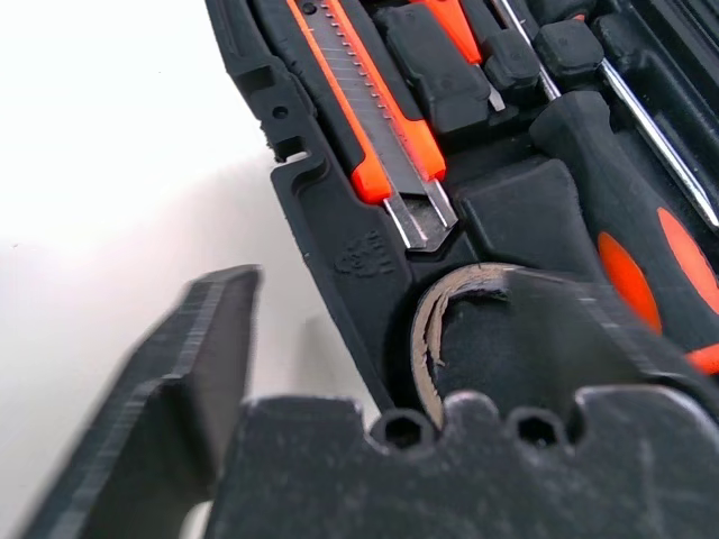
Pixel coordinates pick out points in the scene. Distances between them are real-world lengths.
straight-line distance the spot at column 243, row 286 to the spot at column 401, row 320: 4.7 centimetres
further back: the spot at column 243, row 286 or the spot at column 695, row 300: the spot at column 695, row 300
the spot at column 117, row 48-the spot at column 401, row 320 closer to camera: the spot at column 401, row 320
distance from the spot at column 117, row 48 to the spot at column 84, row 231: 7.7 centimetres
dist the spot at column 695, row 300 to the spot at column 218, row 522: 13.0 centimetres
camera-to-spot at column 539, row 166 distance: 13.5 centimetres
distance from camera to the spot at column 218, row 522: 4.2 centimetres
